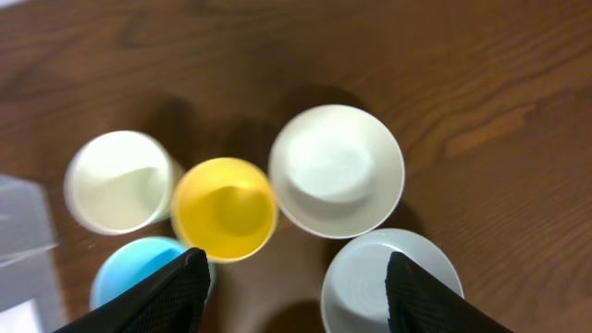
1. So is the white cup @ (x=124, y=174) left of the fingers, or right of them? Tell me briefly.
Going by the photo, left.
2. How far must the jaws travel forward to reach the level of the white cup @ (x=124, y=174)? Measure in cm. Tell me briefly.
Roughly 16.9 cm ahead of the tips.
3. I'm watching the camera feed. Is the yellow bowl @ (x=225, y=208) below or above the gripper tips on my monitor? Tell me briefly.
In the image, the yellow bowl @ (x=225, y=208) is above the gripper tips.
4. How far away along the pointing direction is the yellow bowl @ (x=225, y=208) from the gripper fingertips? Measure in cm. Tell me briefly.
18.1 cm from the fingertips.
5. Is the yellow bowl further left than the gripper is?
Yes
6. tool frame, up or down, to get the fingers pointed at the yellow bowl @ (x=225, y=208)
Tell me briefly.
It's down.
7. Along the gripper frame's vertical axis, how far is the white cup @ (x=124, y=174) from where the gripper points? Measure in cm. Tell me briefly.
Go 4.8 cm down.
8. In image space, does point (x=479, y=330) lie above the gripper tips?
No.
